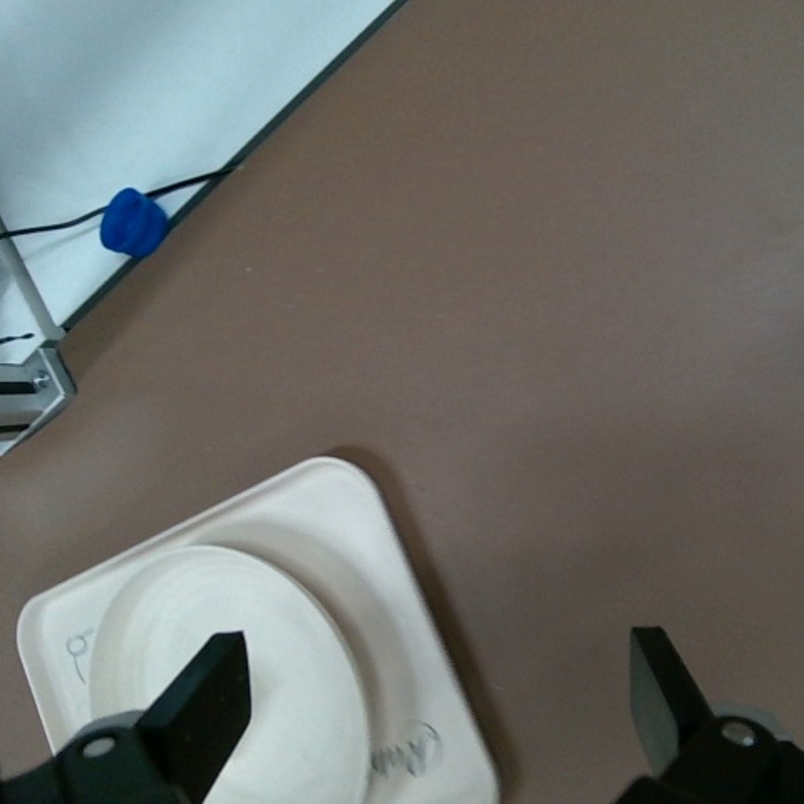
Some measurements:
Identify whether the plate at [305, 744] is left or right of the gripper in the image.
left

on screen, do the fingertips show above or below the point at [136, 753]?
above

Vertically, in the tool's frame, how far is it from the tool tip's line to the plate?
down 16.4 cm

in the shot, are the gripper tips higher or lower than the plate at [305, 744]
higher

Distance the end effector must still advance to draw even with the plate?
19.8 cm

